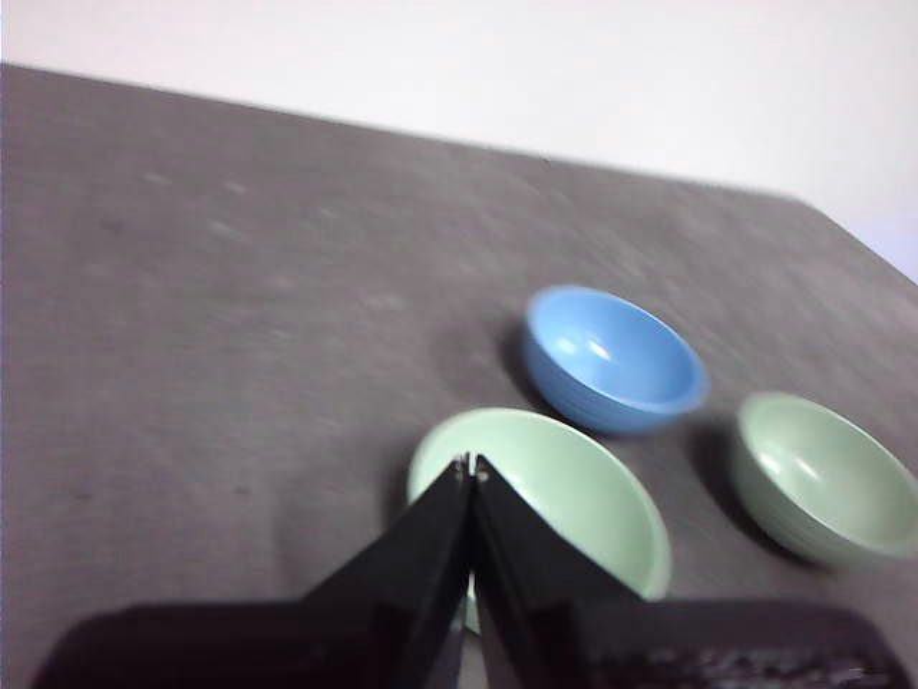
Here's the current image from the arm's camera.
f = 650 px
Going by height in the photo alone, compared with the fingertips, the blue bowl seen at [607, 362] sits higher.
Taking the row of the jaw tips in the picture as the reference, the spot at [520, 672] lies below it.
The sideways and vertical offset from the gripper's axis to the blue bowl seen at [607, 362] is 4.4 inches right and 5.0 inches down.
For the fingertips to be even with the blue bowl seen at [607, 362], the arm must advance 14.9 inches.
